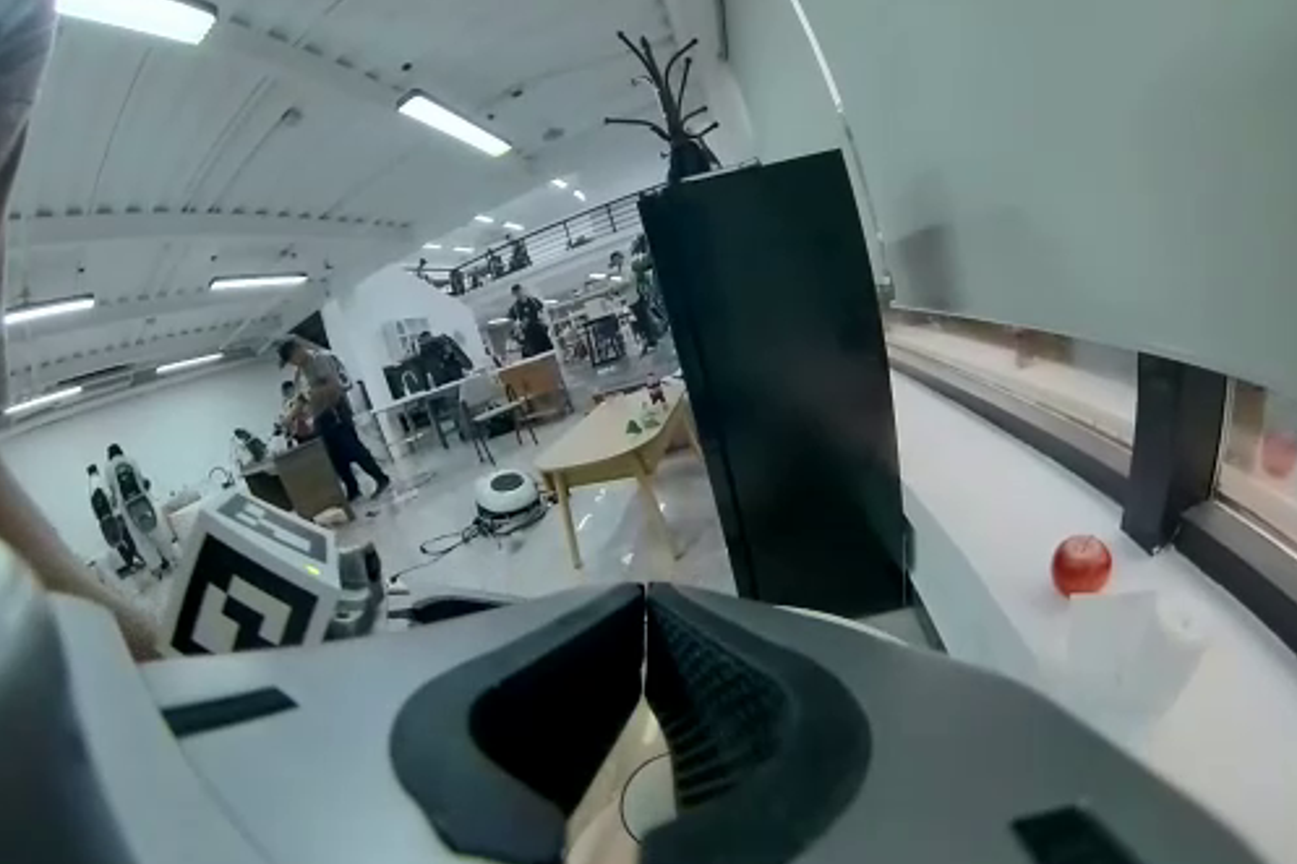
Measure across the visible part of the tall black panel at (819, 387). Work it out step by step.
Real span ≈ 40.5 cm
Edge pixels: (696, 419), (888, 370)
Span in the image = sqrt((888 - 696)^2 + (419 - 370)^2) = 198 px
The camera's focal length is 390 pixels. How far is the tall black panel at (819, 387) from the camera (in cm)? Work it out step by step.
Depth = focal length * real span / span in the image = 390 * 40.5 / 198 = 79.8 cm
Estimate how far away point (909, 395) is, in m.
1.17
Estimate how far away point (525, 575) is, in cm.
157.1
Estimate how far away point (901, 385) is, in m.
1.28
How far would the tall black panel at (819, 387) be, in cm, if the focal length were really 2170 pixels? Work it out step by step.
Depth = focal length * real span / span in the image = 2170 * 40.5 / 198 = 443.9 cm
